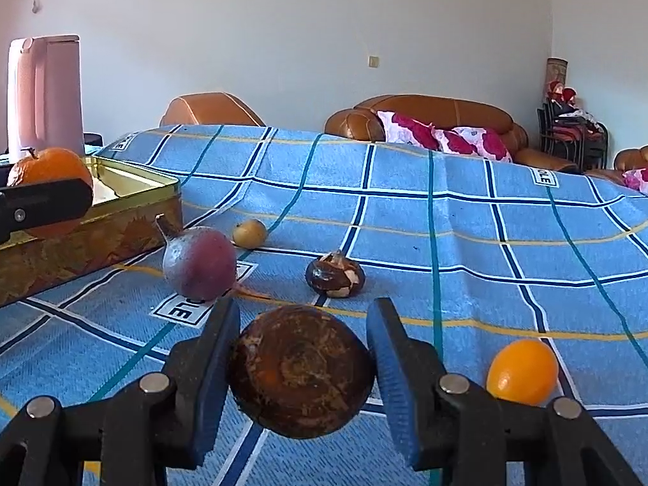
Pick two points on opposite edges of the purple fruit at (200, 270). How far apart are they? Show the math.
Actual size ≈ 4.9 cm
Edge pixels: (195, 227), (204, 303)
Size in the image = √((204 - 195)² + (303 - 227)²) = 77 px
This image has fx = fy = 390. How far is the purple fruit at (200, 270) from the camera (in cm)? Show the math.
Depth = focal length · actual size / size in the image = 390 · 4.9 / 77 = 24.8 cm
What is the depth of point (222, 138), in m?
0.56
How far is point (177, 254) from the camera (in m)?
0.23
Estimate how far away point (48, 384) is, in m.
0.15
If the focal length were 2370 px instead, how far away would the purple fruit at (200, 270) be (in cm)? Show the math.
Depth = focal length · actual size / size in the image = 2370 · 4.9 / 77 = 150.8 cm
